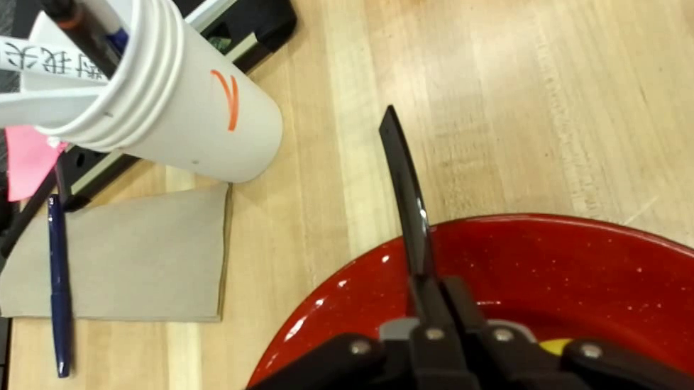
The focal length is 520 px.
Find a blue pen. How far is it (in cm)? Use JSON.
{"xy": [60, 297], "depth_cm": 37.0}
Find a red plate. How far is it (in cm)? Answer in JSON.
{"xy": [581, 277], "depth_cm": 19.3}
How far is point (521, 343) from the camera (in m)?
0.123
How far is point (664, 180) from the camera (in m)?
0.199
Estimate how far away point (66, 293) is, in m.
0.373
